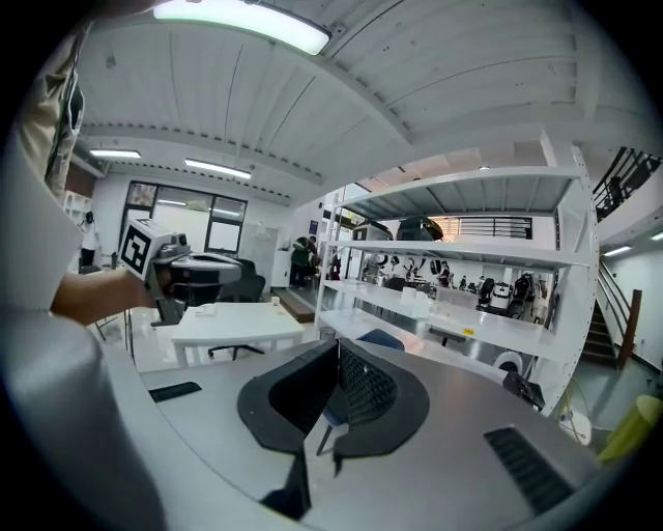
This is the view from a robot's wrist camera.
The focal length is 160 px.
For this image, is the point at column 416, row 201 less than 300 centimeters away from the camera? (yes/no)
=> yes
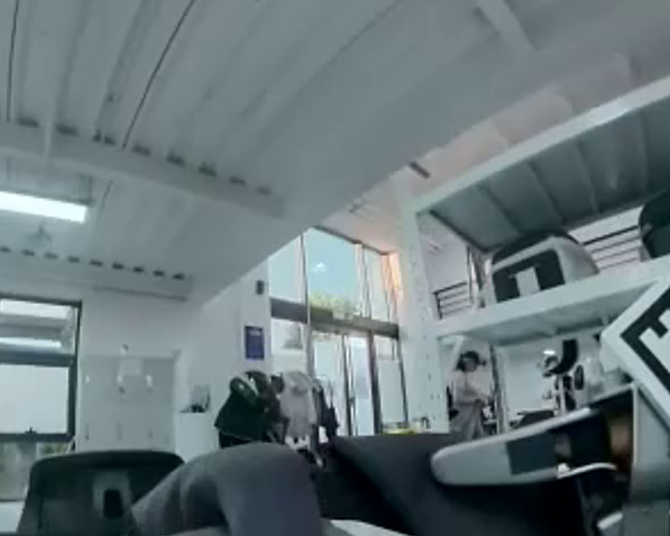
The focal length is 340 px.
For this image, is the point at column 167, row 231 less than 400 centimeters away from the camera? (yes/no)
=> yes
